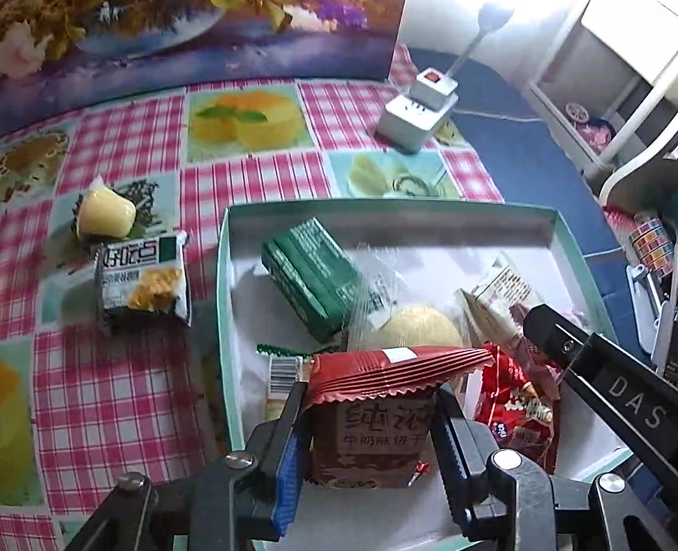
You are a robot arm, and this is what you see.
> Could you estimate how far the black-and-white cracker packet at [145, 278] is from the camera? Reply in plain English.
The black-and-white cracker packet at [145, 278] is at a depth of 194 millimetres.
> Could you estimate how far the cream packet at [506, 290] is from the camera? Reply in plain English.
The cream packet at [506, 290] is at a depth of 242 millimetres.
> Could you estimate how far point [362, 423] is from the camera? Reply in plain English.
Point [362, 423] is at a depth of 102 millimetres.
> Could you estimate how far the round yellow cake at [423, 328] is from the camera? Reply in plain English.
The round yellow cake at [423, 328] is at a depth of 190 millimetres.
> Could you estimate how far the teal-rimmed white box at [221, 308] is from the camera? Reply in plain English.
The teal-rimmed white box at [221, 308] is at a depth of 195 millimetres.
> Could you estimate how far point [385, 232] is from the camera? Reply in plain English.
Point [385, 232] is at a depth of 269 millimetres.
